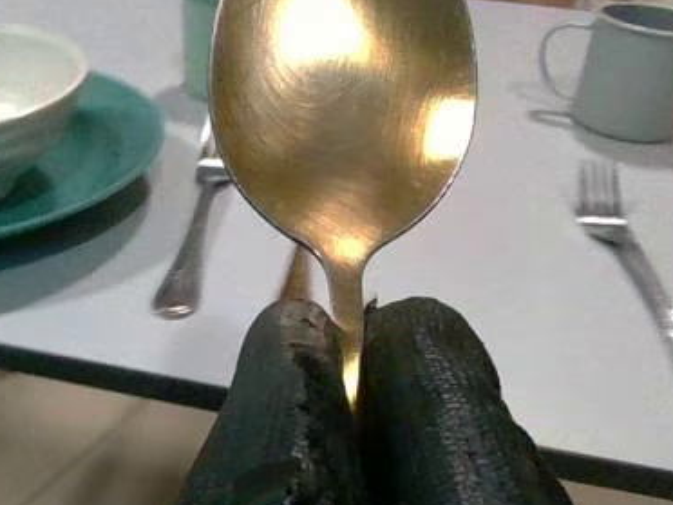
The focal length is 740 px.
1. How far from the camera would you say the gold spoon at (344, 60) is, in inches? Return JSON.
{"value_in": 4.6}
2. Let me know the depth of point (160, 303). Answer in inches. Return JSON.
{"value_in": 12.7}
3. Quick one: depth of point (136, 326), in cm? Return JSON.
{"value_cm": 30.9}
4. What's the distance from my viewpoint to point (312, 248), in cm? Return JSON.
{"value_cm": 11.6}
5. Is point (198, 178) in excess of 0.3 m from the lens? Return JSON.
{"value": true}
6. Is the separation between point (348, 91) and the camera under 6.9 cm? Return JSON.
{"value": false}
